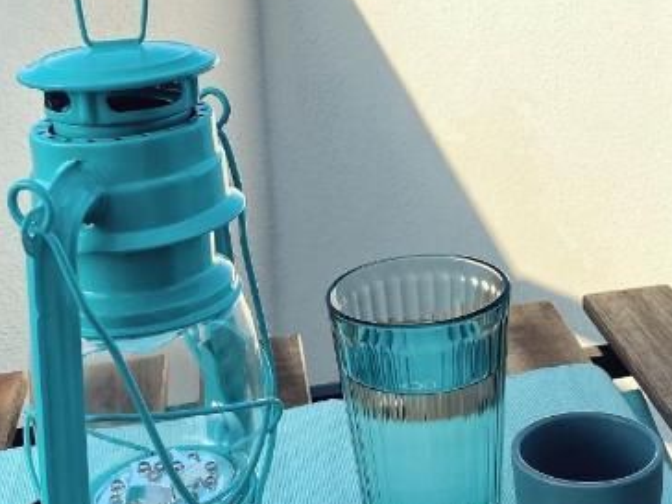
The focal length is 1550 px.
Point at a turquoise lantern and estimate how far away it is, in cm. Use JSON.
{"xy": [154, 420], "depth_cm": 55.7}
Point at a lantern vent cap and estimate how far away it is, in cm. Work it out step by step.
Location: (115, 52)
Edges: (19, 71), (215, 52)
Size in pixels = √((215 - 19)² + (71 - 52)²) = 197 px
True size ≈ 6.6 cm
Distance = focal length · true size / size in pixels = 1550 · 6.6 / 197 = 51.9 cm
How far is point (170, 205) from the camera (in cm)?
52.5
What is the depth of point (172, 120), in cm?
53.0
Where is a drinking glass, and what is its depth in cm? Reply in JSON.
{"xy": [423, 399], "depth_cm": 61.5}
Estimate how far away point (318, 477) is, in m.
0.696
